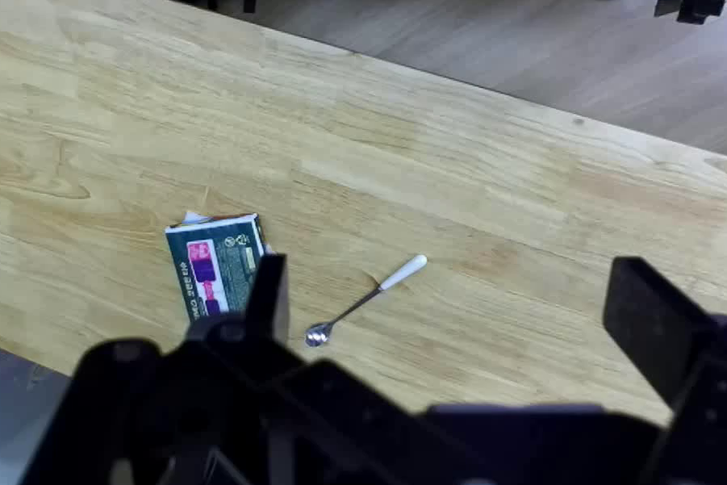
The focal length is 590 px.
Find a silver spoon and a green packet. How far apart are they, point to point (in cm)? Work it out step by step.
Silver spoon: at (366, 299), depth ~ 66.9 cm
Green packet: at (219, 266), depth ~ 67.2 cm
Gap across the image ~ 17.2 cm
Depth gap = 67.2 - 66.9 = 0.3 cm
Distance = sqrt(gap across the image**2 + depth gap**2) = sqrt(17.2**2 + 0.3**2) = 17.2 cm
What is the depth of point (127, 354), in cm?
10.6
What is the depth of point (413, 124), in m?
0.609
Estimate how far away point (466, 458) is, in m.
0.075
